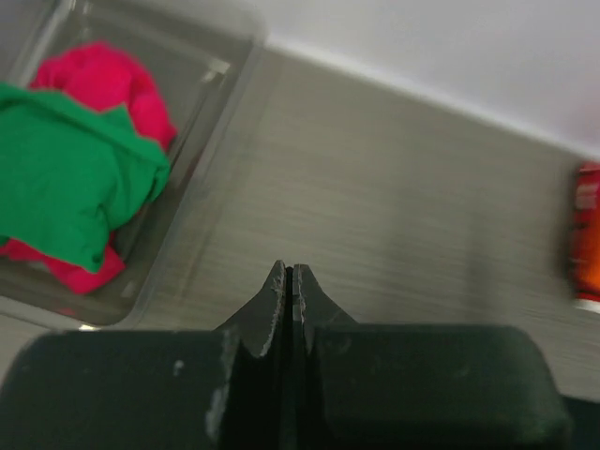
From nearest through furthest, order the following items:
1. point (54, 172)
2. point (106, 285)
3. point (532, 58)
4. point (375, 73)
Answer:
point (54, 172) < point (106, 285) < point (532, 58) < point (375, 73)

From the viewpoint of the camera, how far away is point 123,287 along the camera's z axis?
0.448 meters

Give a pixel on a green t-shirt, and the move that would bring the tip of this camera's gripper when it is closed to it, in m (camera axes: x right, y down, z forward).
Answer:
(67, 187), offset (-0.231, -0.058, 0.216)

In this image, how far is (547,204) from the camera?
0.633m

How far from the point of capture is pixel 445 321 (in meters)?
0.536

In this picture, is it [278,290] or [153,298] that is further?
[153,298]

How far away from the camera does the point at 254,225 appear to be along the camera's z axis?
506mm

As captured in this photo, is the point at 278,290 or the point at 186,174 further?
the point at 186,174

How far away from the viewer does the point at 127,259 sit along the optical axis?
457mm

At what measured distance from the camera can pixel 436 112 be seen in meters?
0.625

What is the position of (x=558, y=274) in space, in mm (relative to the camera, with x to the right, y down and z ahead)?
(425, 78, 601)

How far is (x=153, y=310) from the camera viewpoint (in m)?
0.449

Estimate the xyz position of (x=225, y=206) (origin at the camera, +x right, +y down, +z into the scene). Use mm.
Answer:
(-103, -28, 503)

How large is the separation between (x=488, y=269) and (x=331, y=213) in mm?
268

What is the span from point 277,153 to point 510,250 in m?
0.404

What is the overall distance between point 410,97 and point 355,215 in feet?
0.764

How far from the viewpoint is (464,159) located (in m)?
0.617

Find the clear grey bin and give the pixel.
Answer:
[202,131]

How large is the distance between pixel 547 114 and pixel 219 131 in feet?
1.727
